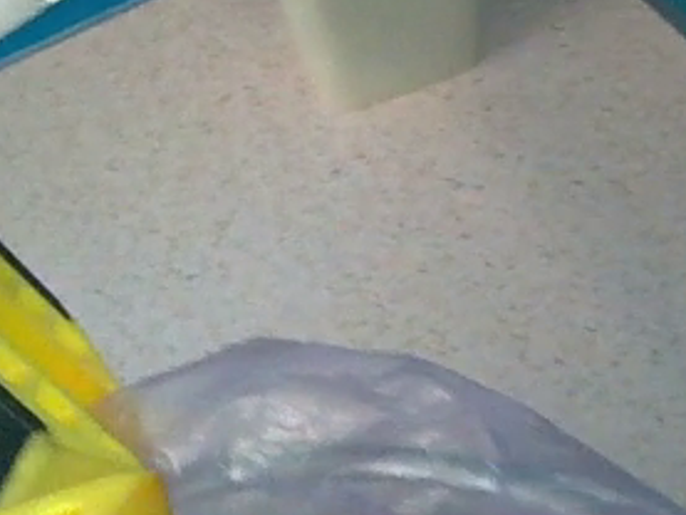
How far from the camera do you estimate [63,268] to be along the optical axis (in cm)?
60.7

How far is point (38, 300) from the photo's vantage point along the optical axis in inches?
8.86

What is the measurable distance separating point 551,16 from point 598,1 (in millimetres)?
35

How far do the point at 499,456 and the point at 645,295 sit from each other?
1.168 feet

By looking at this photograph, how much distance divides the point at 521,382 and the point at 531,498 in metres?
0.321

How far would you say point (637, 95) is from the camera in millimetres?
599

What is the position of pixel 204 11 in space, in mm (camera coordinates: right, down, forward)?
(-100, -179, 705)

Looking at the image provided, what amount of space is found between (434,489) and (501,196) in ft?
1.271

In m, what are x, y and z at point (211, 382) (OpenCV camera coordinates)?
(-0.028, 0.026, 0.216)

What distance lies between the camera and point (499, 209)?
574 mm

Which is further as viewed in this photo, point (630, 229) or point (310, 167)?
point (310, 167)

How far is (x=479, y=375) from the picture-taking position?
0.523 m

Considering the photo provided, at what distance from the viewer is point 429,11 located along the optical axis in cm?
57.4

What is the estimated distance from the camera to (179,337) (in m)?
0.567

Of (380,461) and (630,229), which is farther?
(630,229)

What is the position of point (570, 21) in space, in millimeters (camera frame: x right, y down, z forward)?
(156, -162, 641)

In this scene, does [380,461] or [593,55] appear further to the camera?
[593,55]

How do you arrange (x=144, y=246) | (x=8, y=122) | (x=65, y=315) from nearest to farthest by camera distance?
(x=65, y=315) → (x=144, y=246) → (x=8, y=122)

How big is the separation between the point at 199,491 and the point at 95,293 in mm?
397

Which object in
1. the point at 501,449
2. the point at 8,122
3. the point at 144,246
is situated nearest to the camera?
the point at 501,449

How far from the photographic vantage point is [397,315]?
1.803ft

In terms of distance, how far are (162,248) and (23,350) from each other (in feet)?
1.292

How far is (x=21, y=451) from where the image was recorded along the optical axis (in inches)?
6.89
